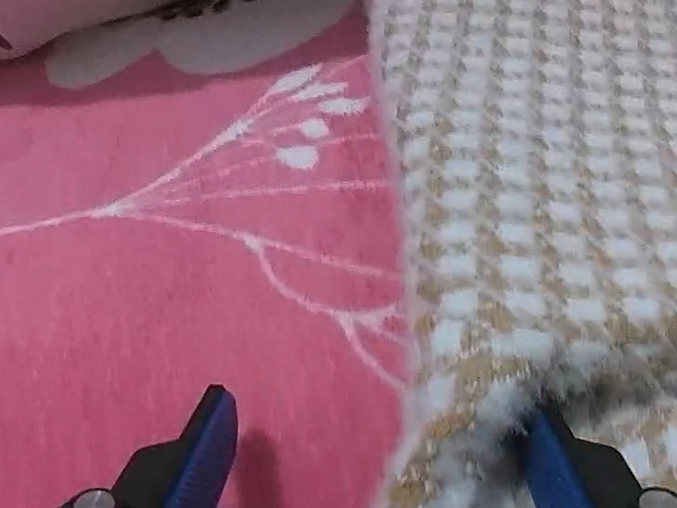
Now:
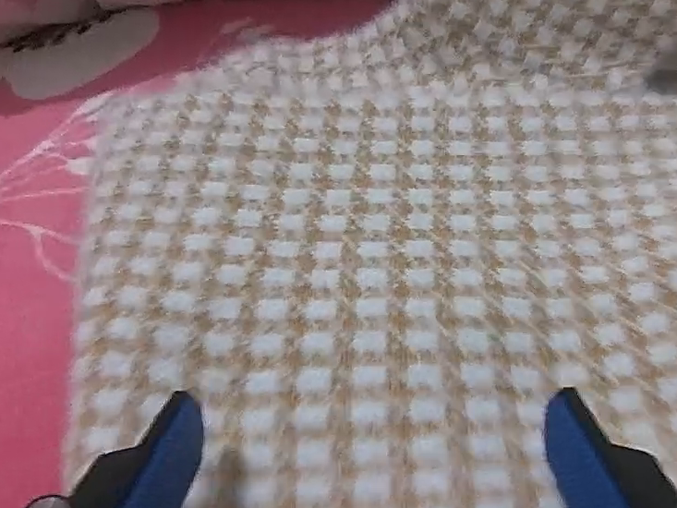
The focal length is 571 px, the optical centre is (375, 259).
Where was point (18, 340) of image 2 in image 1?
[261, 396]
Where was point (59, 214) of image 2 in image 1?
[284, 219]
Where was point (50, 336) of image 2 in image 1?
[315, 392]
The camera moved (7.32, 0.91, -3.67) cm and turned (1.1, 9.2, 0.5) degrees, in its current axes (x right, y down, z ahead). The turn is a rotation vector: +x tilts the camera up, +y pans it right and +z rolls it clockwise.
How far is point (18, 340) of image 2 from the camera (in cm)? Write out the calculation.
Same point in image 1: (261, 396)
Lens distortion: too large to triangulate
Depth by eye ~ 16.6 cm
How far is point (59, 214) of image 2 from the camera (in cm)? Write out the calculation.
Same point in image 1: (284, 219)
Lens distortion: too large to triangulate
Depth by eye ~ 20.6 cm
